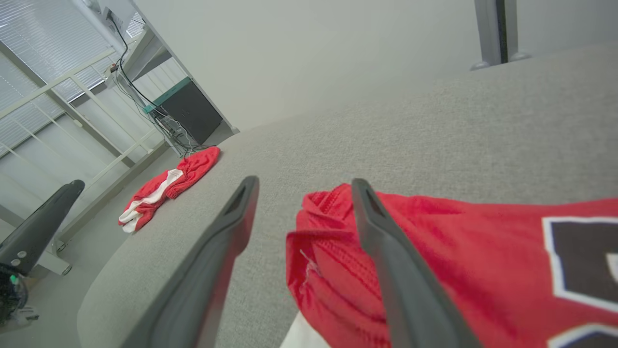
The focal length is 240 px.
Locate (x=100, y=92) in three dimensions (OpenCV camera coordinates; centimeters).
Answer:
(-215.6, -81.6, 239.1)

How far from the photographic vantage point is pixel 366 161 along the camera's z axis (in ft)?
0.78

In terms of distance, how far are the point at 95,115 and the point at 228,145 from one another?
276.6 centimetres

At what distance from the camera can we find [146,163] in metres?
2.73

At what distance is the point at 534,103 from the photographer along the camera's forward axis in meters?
0.19

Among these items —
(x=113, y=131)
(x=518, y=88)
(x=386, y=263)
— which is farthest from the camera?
(x=113, y=131)

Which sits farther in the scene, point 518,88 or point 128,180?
point 128,180

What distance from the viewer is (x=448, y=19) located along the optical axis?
1.540ft

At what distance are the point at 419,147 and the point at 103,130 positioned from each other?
3.20 m

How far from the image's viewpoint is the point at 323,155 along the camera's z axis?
0.946 ft

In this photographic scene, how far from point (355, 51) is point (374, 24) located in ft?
0.26

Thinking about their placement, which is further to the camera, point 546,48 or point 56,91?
point 56,91

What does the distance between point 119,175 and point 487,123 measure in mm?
3318

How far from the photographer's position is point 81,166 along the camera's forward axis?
2383 mm

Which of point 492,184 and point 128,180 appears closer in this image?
point 492,184

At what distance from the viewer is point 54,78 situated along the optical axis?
2.11 meters

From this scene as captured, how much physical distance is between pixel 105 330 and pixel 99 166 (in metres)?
2.98

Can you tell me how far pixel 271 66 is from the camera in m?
0.77

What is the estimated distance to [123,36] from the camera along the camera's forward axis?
1.30 m

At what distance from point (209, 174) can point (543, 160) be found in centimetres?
46.4

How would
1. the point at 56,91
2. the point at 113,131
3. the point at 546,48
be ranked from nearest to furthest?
the point at 546,48 < the point at 56,91 < the point at 113,131

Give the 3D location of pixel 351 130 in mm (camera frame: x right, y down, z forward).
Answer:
(58, -52, 305)

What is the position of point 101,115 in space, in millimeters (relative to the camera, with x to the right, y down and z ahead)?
(-2162, -573, 2416)
